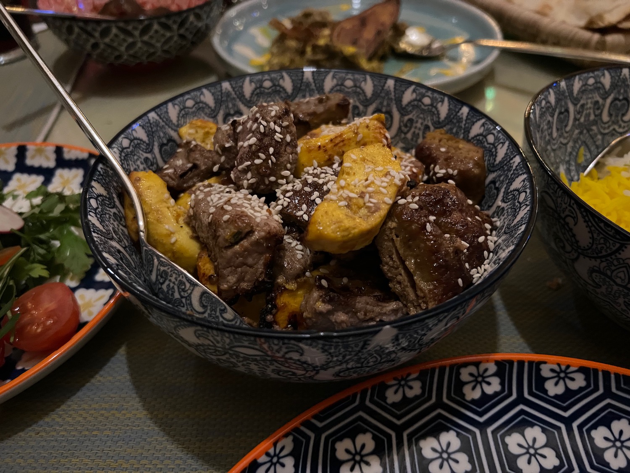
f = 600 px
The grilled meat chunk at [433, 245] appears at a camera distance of 0.194 m.
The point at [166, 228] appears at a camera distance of 0.215 m.
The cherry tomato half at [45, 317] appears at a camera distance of 0.218 m.
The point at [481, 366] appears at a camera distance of 0.201 m.
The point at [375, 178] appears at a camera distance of 0.199 m.
